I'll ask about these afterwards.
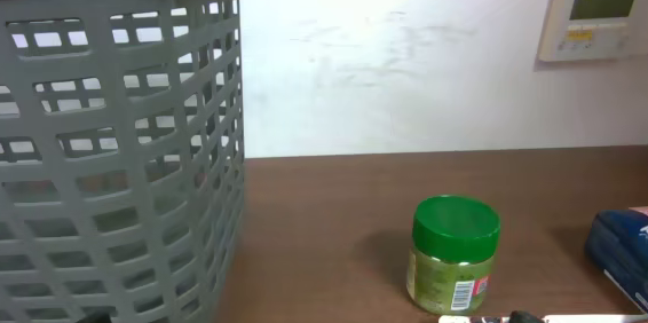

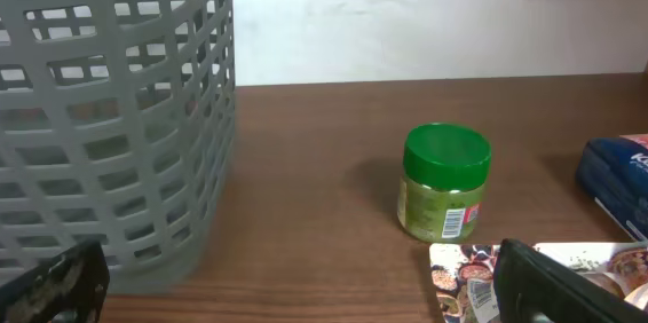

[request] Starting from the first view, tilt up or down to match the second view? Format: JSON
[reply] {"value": "down"}
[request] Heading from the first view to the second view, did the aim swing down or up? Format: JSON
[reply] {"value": "down"}
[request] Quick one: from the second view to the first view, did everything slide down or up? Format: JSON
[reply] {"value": "down"}
